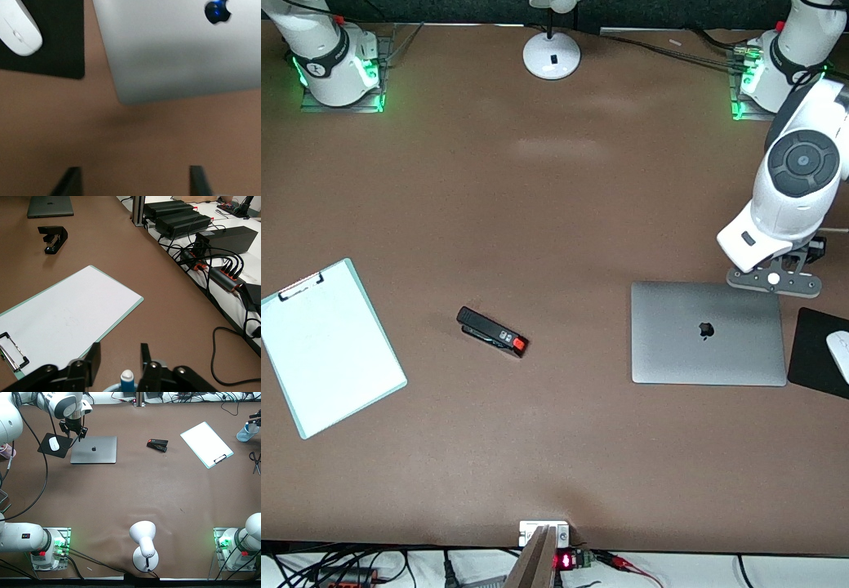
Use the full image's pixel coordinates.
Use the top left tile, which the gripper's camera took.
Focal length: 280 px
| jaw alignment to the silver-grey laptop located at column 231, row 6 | right by 10.0 cm, up by 12.7 cm |
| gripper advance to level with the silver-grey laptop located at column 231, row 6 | 17.4 cm |
